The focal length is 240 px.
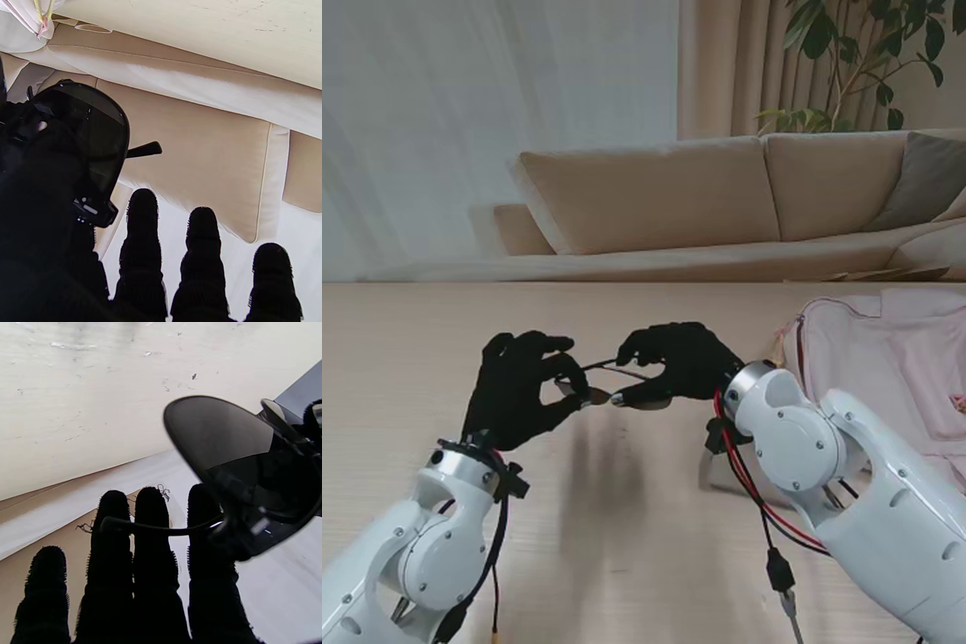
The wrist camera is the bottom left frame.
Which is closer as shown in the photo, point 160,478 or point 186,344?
point 186,344

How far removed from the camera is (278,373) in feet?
1.947

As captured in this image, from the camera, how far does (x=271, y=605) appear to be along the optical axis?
547mm

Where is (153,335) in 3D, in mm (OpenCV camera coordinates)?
(-8, -162, 268)

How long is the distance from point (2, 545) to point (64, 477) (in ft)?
0.466

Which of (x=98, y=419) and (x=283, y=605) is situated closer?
(x=98, y=419)

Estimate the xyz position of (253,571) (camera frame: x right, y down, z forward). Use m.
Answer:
(0.224, 0.214, 0.582)

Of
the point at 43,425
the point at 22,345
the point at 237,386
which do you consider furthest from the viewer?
the point at 237,386

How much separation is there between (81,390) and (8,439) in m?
0.100

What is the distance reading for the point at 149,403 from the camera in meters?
0.389

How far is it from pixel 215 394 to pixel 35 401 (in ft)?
1.171

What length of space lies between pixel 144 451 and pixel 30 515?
0.263m

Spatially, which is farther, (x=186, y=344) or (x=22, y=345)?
(x=186, y=344)

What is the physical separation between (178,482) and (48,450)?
1.172 ft

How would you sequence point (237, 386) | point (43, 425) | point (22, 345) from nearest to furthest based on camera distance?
point (22, 345) < point (43, 425) < point (237, 386)

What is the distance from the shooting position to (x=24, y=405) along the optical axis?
0.255m

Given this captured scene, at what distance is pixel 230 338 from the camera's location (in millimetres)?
355

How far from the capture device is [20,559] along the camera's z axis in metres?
0.391

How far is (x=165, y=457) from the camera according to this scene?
2.116ft

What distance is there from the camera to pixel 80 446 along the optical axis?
38.7cm

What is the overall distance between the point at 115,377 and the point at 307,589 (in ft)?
2.142

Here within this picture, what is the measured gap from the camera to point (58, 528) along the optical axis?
1.413ft

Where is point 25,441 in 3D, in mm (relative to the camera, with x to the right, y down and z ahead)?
(-165, -51, 303)
